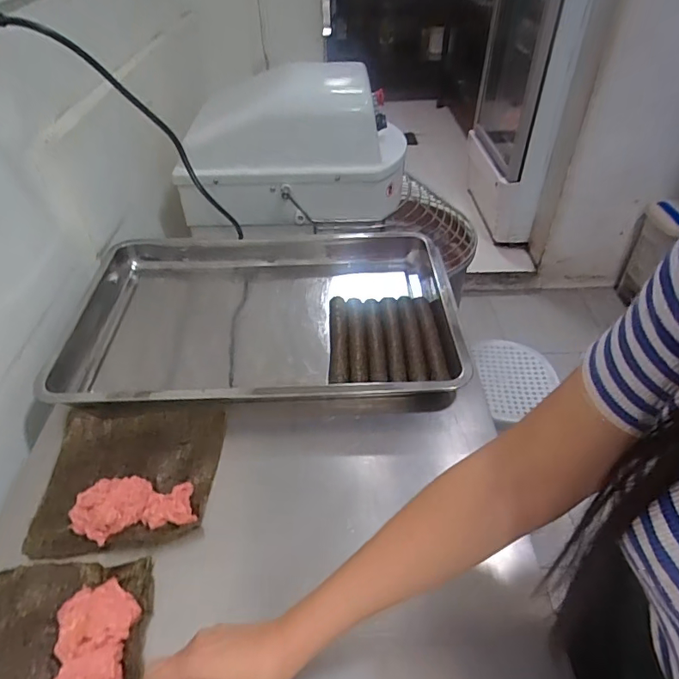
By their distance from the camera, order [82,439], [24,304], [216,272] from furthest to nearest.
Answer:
[216,272]
[24,304]
[82,439]

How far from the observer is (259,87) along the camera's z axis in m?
1.040

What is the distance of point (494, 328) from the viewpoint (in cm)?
215.5

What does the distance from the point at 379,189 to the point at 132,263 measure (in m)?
0.536

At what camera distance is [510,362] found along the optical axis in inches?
48.59

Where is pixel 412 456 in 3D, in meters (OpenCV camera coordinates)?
(0.094, 0.149, 0.624)

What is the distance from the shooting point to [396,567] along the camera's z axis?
377mm

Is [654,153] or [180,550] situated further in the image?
[654,153]

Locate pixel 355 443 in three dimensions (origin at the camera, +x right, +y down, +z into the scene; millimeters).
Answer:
(21, 137, 651)

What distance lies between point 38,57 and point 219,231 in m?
0.449

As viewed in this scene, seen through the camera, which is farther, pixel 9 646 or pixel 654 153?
pixel 654 153

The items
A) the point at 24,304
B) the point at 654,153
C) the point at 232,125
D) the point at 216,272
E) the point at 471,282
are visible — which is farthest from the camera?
the point at 471,282

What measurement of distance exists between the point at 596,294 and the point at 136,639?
211.6cm

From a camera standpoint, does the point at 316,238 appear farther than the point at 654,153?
No

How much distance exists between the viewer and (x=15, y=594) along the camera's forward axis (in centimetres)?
50.1

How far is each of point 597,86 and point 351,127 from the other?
95.4 cm

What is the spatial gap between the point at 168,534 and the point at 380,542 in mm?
274

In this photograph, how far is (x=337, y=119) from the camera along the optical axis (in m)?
1.046

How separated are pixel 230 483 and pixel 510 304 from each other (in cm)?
178.5

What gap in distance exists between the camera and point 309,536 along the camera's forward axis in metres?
0.585

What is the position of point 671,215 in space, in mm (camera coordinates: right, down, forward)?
(1197, -447, 1766)

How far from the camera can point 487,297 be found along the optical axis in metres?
2.100

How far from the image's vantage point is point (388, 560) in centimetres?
38.1
